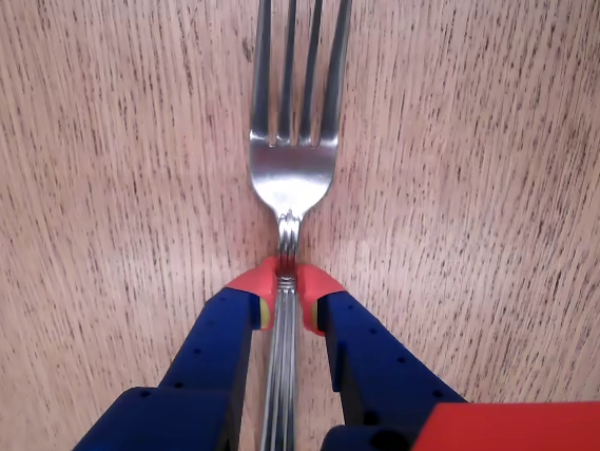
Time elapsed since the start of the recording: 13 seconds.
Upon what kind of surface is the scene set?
The scene is set on a wooden surface with visible grain.
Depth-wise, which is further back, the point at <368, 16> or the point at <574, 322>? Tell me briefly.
The more distant is the point at <574, 322>.
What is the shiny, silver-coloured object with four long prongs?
It is a metal fork.
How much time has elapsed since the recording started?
The elapsed time is 13 seconds.
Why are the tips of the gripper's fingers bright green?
They are red, not green.
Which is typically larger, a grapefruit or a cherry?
A grapefruit is typically larger than a cherry.
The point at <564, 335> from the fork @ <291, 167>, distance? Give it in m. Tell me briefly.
Somewhere around 0.110 m.
